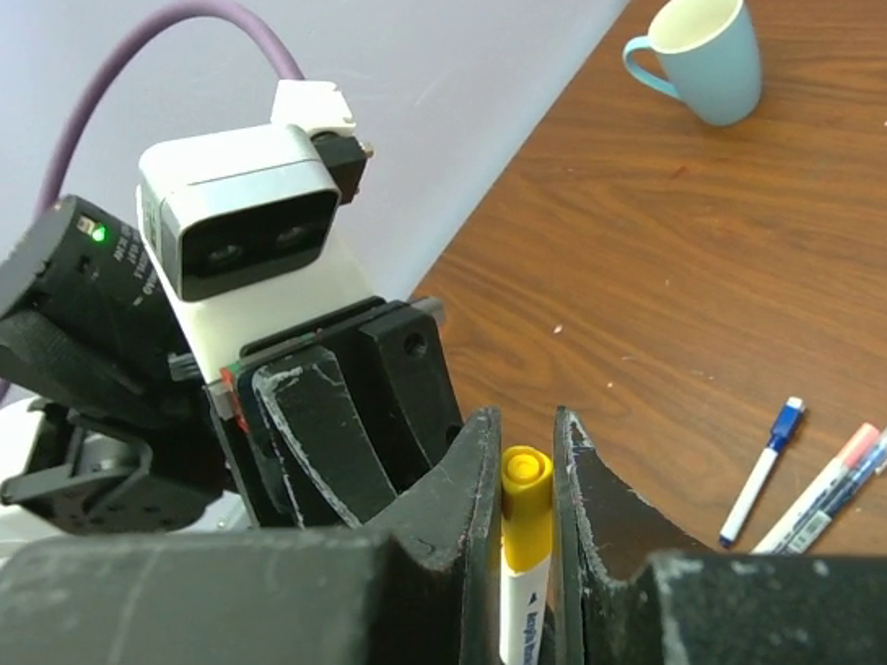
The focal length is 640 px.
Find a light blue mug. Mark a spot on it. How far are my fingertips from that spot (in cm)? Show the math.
Where the fingertips would meet: pixel (527, 425), depth: about 14.9 cm
Light blue mug: pixel (700, 36), depth: about 56.9 cm
Forward = object depth - fingertip depth = 56.9 - 14.9 = 42.0 cm
Right of the fingertips: about 15.1 cm
Down from the fingertips: about -29.7 cm
Total distance = sqrt(forward^2 + right^2 + down^2) = sqrt(42.0^2 + 15.1^2 + (-29.7)^2) = 53.6 cm
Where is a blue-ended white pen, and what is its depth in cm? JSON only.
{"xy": [786, 423], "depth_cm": 42.9}
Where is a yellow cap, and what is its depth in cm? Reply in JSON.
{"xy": [526, 467], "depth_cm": 13.3}
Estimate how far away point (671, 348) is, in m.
0.521
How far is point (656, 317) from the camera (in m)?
0.544
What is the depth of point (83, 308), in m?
0.207
